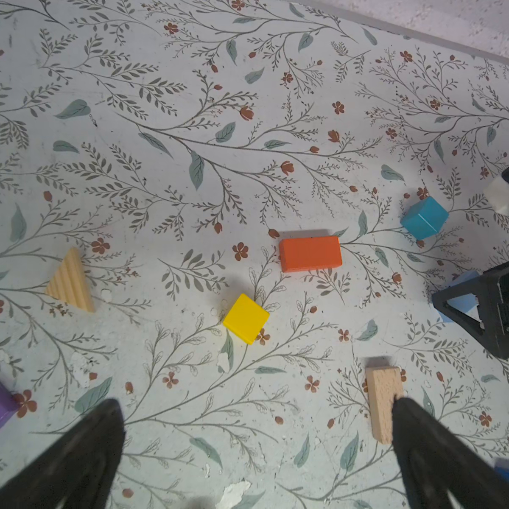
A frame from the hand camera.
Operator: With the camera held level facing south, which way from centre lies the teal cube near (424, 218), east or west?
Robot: West.
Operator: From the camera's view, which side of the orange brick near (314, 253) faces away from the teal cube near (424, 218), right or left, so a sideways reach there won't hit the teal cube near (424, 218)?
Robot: Left.
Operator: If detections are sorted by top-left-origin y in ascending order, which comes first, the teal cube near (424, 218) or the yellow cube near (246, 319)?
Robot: The teal cube.
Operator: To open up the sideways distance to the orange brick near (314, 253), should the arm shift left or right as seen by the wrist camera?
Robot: Left.
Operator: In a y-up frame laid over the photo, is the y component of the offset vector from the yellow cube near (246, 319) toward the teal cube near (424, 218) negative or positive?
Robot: Positive.
